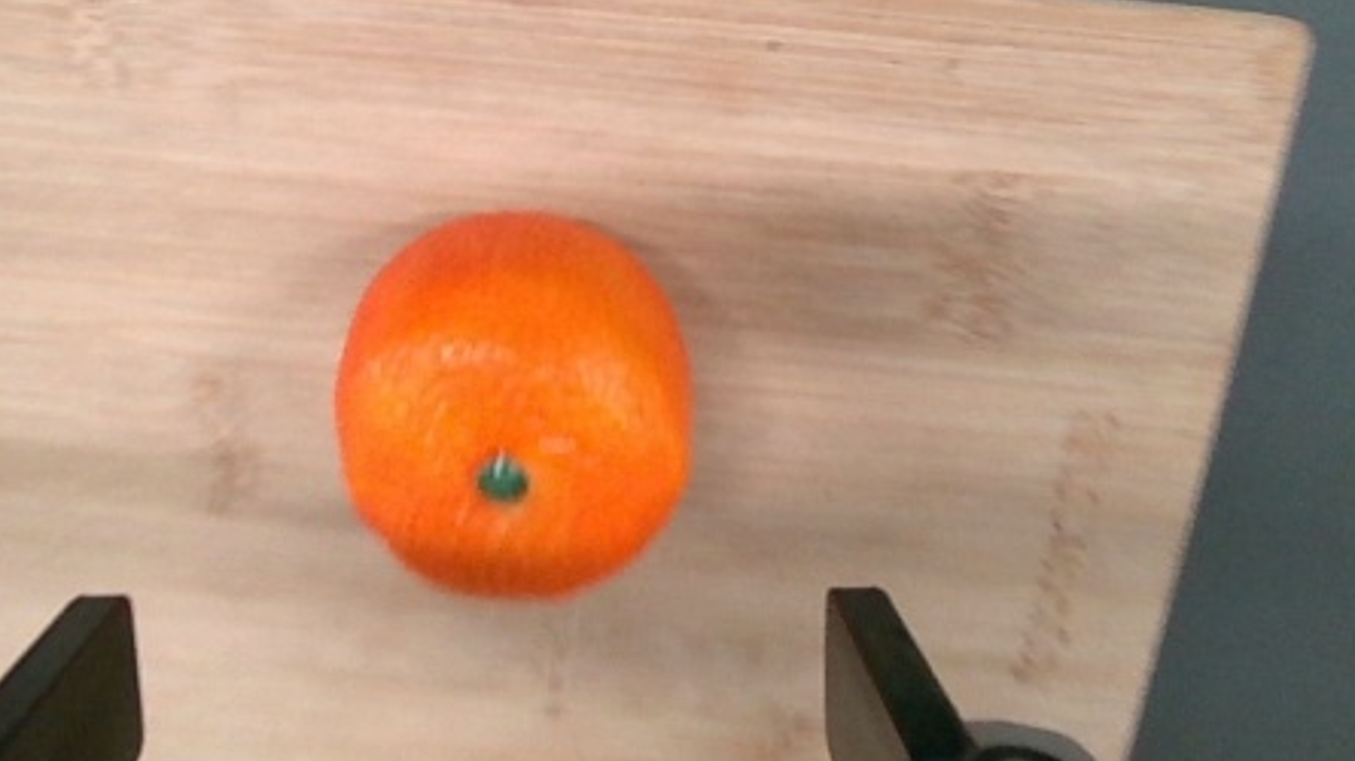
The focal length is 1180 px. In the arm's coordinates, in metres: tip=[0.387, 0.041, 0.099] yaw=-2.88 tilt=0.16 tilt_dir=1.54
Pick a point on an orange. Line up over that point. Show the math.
Orange: pixel (513, 385)
Going straight down, the gripper lands at: (509, 536)
Offset right in the picture ≈ 0.002 m
Offset up in the picture ≈ 0.027 m
Picture right, in the arm's axes = (cos(yaw), sin(yaw)) = (cos(-2.88), sin(-2.88)) = (-0.966, -0.259)
Picture up, in the arm's axes = (-sin(yaw), cos(yaw)) = (0.259, -0.966)
Move = offset right · picture right + offset up · picture up = 0.002 · (-0.966, -0.259) + 0.027 · (0.259, -0.966) = (0.005, -0.027) m
Goal = tip + move = (0.387, 0.041) + (0.005, -0.027) = (0.392, 0.014) m
Distance to move = √(0.005² + (-0.027)²) = 0.027 m
Lined up before the move (within 0.02 m)? 0.027 ≥ 0.02, so no
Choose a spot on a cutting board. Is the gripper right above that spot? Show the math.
Cutting board: pixel (59, 178)
Going straight down, the gripper lands at: (509, 536)
Offset right in the picture ≈ -0.096 m
Offset up in the picture ≈ 0.053 m
Picture right, in the arm's axes = (cos(yaw), sin(yaw)) = (cos(-2.88), sin(-2.88)) = (-0.966, -0.259)
Picture up, in the arm's axes = (-sin(yaw), cos(yaw)) = (0.259, -0.966)
Move = offset right · picture right + offset up · picture up = -0.096 · (-0.966, -0.259) + 0.053 · (0.259, -0.966) = (0.106, -0.026) m
Goal = tip + move = (0.387, 0.041) + (0.106, -0.026) = (0.493, 0.015) m
Distance to move = √(0.106² + (-0.026)²) = 0.109 m
Lined up (within 0.02 m)? 0.109 ≥ 0.02, so no
